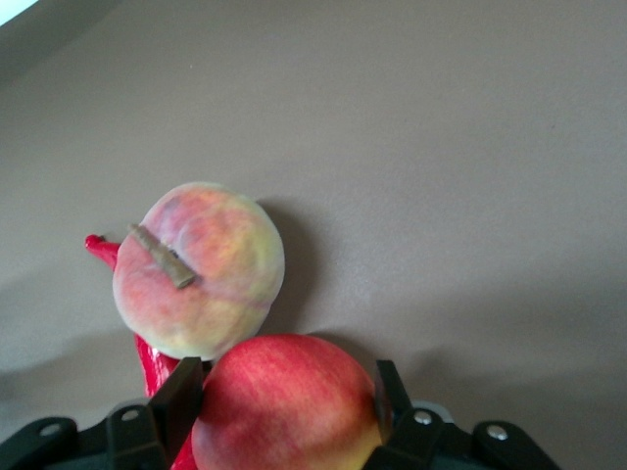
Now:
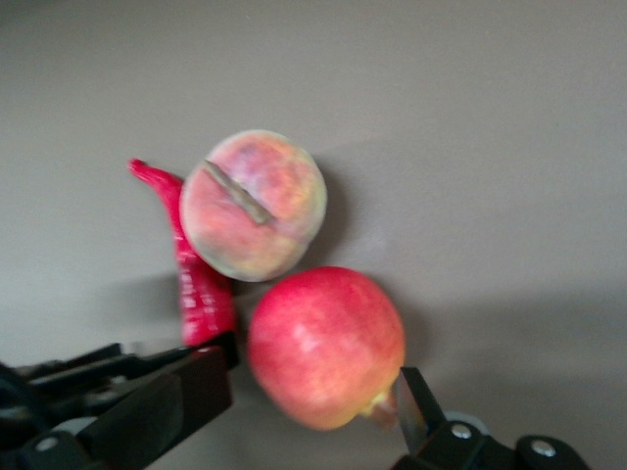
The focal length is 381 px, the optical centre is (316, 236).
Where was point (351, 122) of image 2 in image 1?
[305, 158]
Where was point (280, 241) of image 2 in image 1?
[214, 306]
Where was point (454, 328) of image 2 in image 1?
[459, 385]
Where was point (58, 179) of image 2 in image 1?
[22, 266]
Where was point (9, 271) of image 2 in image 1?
out of view
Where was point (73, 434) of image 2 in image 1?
on the gripper
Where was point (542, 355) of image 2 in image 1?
[582, 412]
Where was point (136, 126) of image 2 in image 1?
[93, 200]
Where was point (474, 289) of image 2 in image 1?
[476, 332]
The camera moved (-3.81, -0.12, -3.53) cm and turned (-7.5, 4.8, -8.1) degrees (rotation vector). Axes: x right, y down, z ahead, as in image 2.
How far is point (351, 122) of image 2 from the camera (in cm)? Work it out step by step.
Match in image 1: (305, 158)
Lens distortion: small
With the camera's turn undone = (305, 158) rotated by (7.5, -4.8, 8.1) degrees = (287, 101)
Disparity in x = 287 - 351 = -64 px
Pixels from centre = 287 - 316 = -29 px
Depth = (focal length * move right - pixels from centre * move ahead) / disparity = (381 * (-3.81) - (-29) * (-3.53)) / (-64) = (-1451.61 - 102.37) / (-64) = -1553.98 / (-64) = 24.3 cm
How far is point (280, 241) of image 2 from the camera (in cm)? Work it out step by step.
Match in image 1: (214, 306)
Lens distortion: small
With the camera's turn undone = (214, 306) rotated by (7.5, -4.8, 8.1) degrees = (175, 239)
Disparity in x = 175 - 280 = -105 px
Pixels from centre = 175 - 316 = -141 px
Depth = (focal length * move right - pixels from centre * move ahead) / disparity = (381 * (-3.81) - (-141) * (-3.53)) / (-105) = (-1451.61 - 497.73) / (-105) = -1949.34 / (-105) = 18.6 cm
